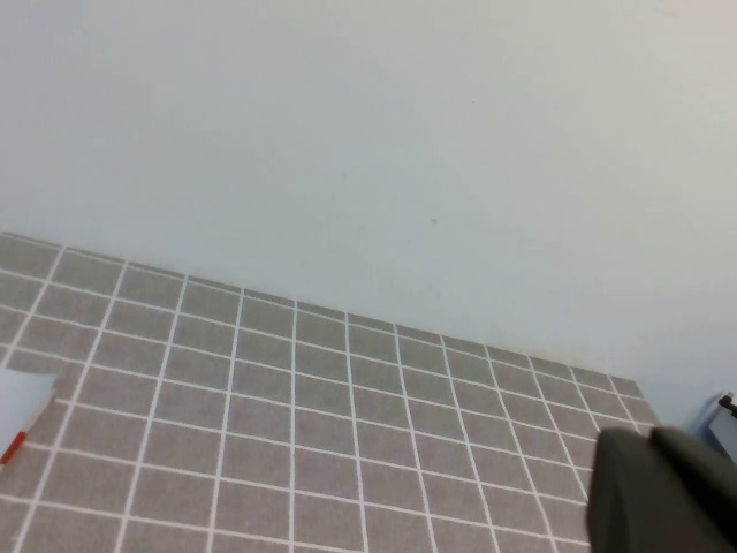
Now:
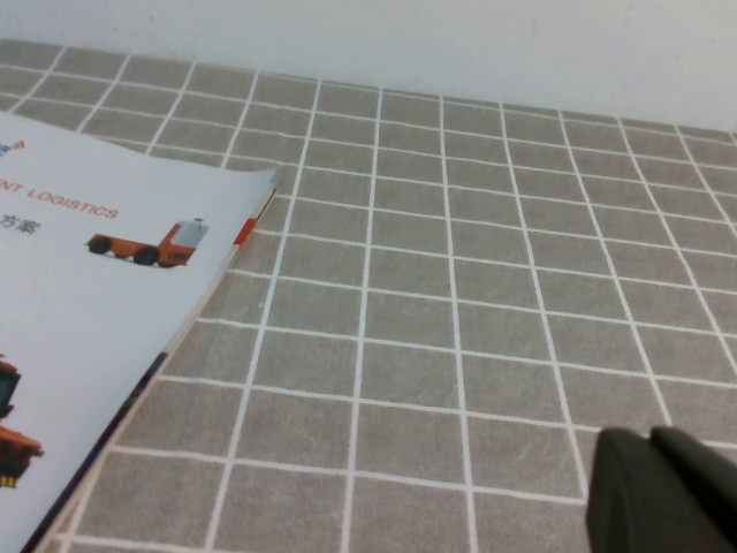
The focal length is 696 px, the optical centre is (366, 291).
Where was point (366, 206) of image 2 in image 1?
[146, 416]
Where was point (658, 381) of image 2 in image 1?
out of view
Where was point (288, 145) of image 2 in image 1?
[79, 338]
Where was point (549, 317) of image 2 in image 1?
[297, 548]
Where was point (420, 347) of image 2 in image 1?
out of view
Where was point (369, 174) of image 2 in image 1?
[156, 376]
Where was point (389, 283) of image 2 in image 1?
[151, 510]
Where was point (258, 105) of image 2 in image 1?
[56, 287]
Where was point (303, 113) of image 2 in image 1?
[102, 299]
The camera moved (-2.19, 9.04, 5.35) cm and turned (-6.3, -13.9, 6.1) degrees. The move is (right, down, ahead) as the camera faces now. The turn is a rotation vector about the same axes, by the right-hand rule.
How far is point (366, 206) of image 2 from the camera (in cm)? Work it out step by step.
In image 1: (146, 416)
Lens distortion: small
With the camera's turn undone = (146, 416) rotated by (6.3, 13.9, -6.1) degrees = (333, 347)
Disparity in y = 347 - 206 = 141 px
Pixels from centre = 347 - 291 = 56 px
Depth = (focal length * move down - pixels from centre * move ahead) / disparity = (696 * 9.04 - 56 * 5.35) / 141 = (6291.84 - 299.6) / 141 = 5992.24 / 141 = 42.5 cm
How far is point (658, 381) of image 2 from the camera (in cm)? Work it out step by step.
In image 1: out of view, so can't triangulate
Depth ≈ 34.6 cm
